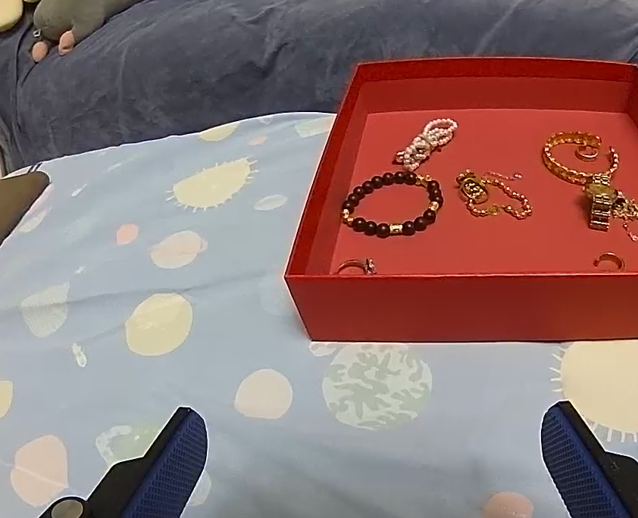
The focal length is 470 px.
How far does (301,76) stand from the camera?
784 mm

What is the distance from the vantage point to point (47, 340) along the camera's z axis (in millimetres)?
277

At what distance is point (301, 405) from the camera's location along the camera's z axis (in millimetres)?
213

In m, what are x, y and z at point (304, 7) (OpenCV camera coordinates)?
(-0.037, -0.445, 0.746)

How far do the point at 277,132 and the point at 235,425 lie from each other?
26.1 cm

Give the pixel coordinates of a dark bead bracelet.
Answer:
(389,208)

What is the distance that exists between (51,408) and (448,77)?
371mm

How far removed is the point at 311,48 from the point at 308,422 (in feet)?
2.304

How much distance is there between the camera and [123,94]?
86.9 cm

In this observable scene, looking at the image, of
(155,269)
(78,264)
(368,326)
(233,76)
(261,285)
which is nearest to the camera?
(368,326)

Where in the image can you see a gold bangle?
(584,148)

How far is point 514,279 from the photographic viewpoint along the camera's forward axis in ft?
0.589

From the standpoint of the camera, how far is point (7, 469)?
0.211 meters

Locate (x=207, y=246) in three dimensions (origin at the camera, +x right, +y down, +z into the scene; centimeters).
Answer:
(-7.4, -0.9, 30.5)

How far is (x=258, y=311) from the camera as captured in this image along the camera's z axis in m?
0.260

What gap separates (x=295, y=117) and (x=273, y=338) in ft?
0.781

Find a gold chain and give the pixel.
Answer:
(490,196)

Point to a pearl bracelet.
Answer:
[429, 136]

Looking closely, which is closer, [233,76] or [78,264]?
[78,264]

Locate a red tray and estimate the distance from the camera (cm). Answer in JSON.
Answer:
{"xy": [529, 301], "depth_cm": 18.7}

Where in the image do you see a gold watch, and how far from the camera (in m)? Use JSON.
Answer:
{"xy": [601, 204], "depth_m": 0.241}

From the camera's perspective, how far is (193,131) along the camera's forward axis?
0.890 metres

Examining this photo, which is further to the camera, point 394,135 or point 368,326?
point 394,135
